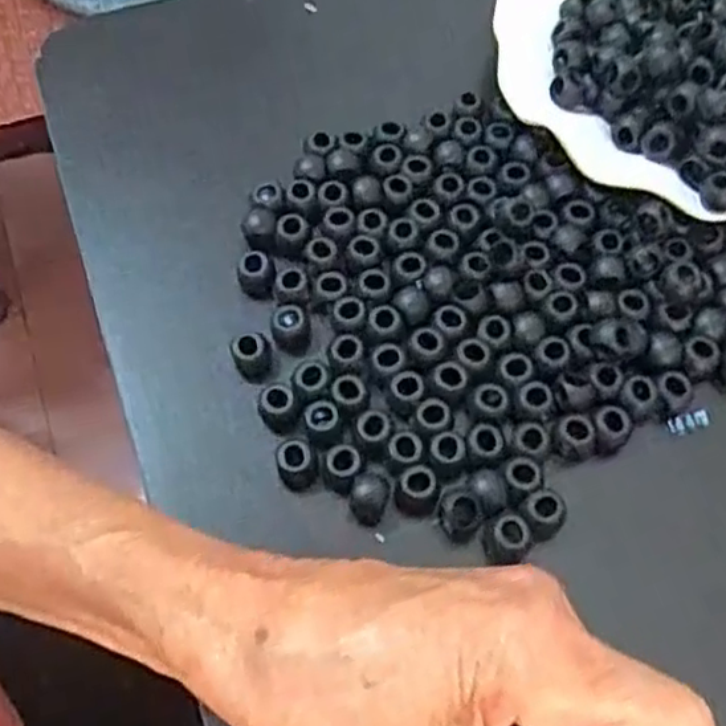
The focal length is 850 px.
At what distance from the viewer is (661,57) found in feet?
1.113

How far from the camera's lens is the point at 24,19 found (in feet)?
2.334

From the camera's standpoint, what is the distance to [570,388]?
30.6 centimetres

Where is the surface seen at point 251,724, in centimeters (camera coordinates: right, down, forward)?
(-2.7, 8.6, 20.7)

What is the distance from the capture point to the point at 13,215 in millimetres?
1482

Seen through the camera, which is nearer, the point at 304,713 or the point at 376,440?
the point at 304,713

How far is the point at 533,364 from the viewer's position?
0.310m

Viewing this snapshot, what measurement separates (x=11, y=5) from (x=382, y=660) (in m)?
0.694

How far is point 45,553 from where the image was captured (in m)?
0.251

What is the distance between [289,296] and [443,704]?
0.555 ft

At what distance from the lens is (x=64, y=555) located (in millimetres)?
247

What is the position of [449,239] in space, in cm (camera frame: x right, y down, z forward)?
(3.5, -4.9, 33.4)

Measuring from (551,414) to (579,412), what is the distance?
0.033 ft

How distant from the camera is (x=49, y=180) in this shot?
145.6 cm

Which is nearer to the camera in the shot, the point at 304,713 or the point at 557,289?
the point at 304,713

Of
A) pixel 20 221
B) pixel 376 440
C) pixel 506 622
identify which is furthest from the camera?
pixel 20 221

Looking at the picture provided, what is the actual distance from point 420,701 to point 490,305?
0.529ft

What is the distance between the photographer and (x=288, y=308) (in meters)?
0.320

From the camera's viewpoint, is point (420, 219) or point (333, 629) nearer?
point (333, 629)

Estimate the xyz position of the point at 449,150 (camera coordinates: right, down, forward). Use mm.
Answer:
(37, -90, 353)

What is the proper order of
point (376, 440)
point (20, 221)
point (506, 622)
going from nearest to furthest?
1. point (506, 622)
2. point (376, 440)
3. point (20, 221)

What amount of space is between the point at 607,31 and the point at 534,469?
0.651ft

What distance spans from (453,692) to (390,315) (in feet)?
0.500
